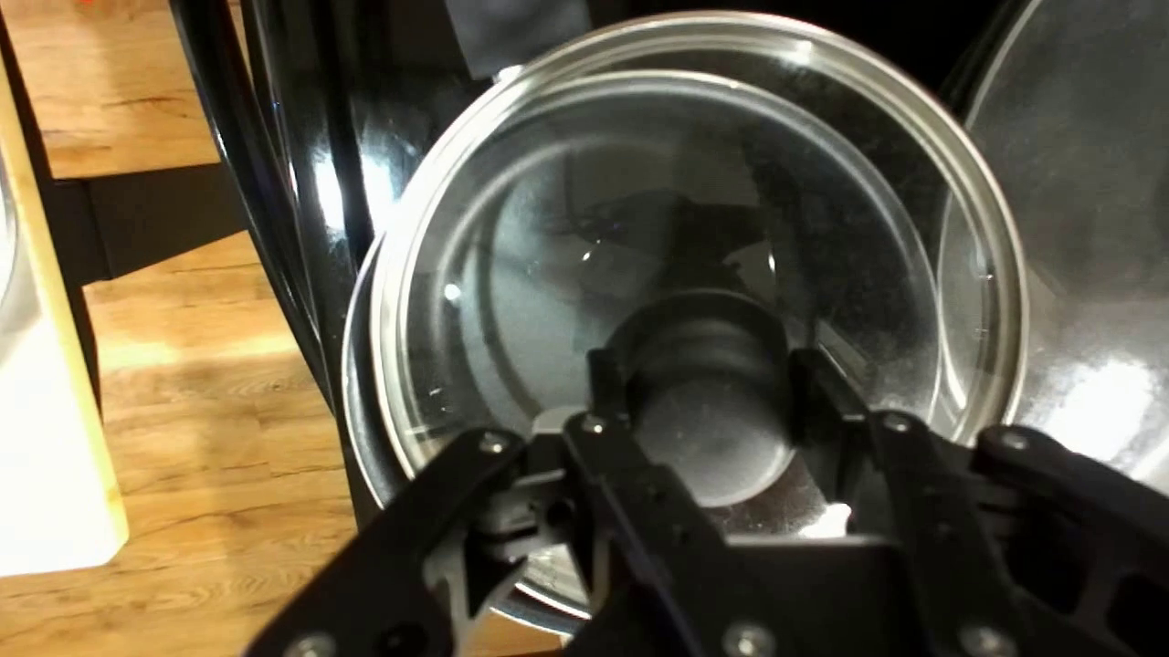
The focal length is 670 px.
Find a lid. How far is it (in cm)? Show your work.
Pixel: (708, 153)
Endpoints: (379, 253), (1006, 216)
Size in the image = sqrt((1006 - 379)^2 + (253 - 216)^2) = 628 px
Actual size: about 18.5 cm
Depth = focal length * actual size / size in the image = 670 * 18.5 / 628 = 19.7 cm
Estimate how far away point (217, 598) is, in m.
1.352
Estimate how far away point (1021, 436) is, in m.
0.120
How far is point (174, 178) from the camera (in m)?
0.619
